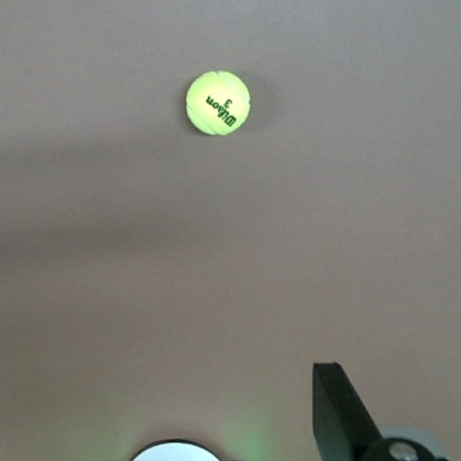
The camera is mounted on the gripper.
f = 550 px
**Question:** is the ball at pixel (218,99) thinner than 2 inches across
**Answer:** No.

